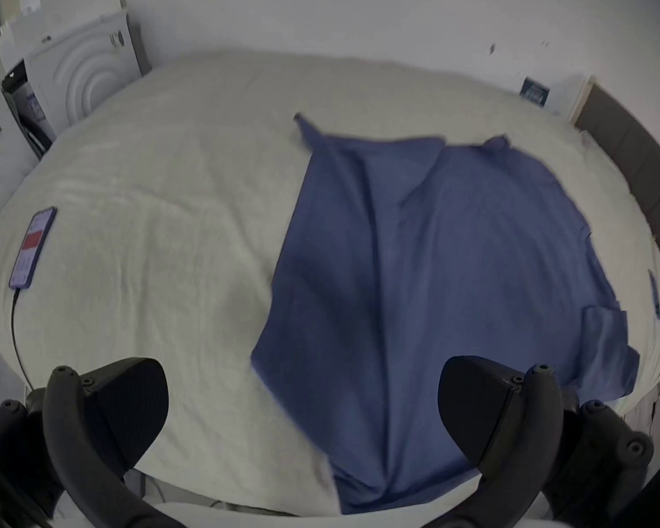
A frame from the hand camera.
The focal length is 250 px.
In camera coordinates, the spot at pixel x=501, y=136 has a depth of 42.1cm.
Of the spot at pixel x=441, y=224 and the spot at pixel x=310, y=287, the camera is closer to the spot at pixel x=310, y=287.
Measured in 3D, the distance from the spot at pixel x=501, y=136 to the spot at pixel x=153, y=292 is 68.2cm.
Measured from the camera, the spot at pixel x=316, y=182 is 31.9cm away.
